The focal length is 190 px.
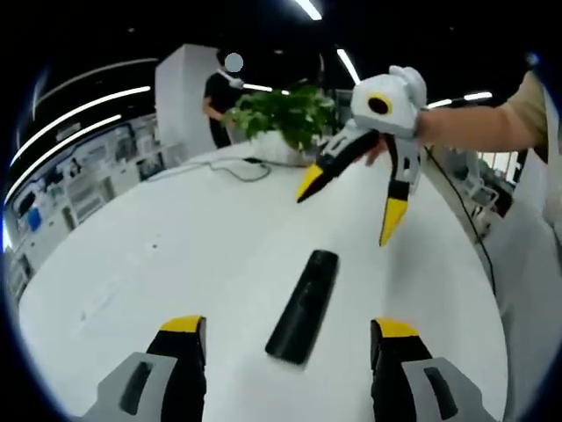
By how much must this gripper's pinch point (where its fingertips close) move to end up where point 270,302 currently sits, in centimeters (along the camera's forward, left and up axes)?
(7.3, 2.1, -3.5)

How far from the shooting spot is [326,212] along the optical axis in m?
0.361

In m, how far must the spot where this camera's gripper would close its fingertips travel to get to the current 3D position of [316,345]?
0.076

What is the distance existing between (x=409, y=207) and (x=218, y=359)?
0.466 metres

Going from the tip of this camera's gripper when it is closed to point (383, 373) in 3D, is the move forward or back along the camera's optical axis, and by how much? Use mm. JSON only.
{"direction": "back", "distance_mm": 72}

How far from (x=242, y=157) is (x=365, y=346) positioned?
831 millimetres

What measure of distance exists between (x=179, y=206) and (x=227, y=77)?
51.58 inches

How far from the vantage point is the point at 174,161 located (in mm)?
2543

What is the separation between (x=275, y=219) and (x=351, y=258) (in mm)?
157

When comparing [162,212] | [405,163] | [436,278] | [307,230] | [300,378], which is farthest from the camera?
[162,212]

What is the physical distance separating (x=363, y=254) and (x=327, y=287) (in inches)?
3.66

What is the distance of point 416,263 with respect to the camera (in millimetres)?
235

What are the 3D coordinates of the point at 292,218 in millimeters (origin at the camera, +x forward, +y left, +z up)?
(344, -4, 16)

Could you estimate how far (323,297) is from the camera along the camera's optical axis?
0.190 meters

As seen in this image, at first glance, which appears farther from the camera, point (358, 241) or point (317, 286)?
point (358, 241)

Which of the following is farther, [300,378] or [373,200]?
[373,200]

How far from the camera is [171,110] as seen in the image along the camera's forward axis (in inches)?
83.81

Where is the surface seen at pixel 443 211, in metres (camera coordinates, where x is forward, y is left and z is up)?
(0.365, -0.403, 0.041)

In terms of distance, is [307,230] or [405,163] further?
[307,230]

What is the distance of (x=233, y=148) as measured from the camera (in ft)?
3.432

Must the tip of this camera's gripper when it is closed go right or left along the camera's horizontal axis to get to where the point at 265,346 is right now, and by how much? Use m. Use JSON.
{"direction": "left", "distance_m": 0.021}

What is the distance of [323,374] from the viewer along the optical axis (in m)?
0.127

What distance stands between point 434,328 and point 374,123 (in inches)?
9.90

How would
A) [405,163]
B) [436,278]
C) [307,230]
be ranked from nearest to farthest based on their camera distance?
[405,163] < [436,278] < [307,230]

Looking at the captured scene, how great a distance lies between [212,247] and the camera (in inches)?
10.93

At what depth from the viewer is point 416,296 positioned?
187mm

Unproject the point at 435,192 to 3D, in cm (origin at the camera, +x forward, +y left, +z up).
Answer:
(46.4, -47.1, 11.1)
